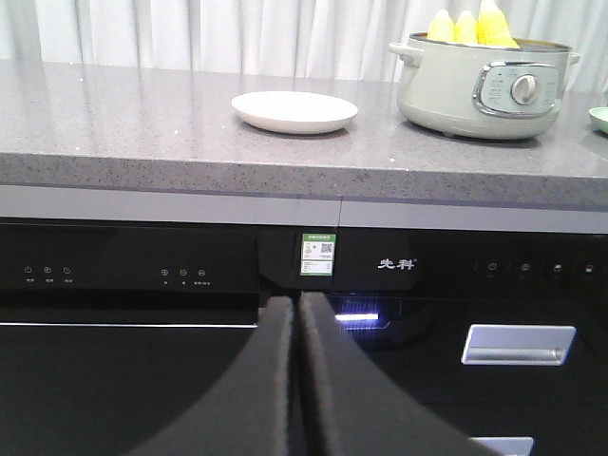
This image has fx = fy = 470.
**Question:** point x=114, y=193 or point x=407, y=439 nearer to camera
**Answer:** Point x=407, y=439.

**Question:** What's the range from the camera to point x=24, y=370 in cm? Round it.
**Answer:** 67 centimetres.

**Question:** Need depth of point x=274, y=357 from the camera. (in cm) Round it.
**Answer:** 9 centimetres.

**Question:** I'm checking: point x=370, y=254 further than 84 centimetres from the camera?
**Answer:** No.

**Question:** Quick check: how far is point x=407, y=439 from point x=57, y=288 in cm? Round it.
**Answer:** 67 centimetres.

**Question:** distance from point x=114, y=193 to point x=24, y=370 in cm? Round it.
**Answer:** 31 centimetres.

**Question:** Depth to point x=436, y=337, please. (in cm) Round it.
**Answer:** 68 centimetres.

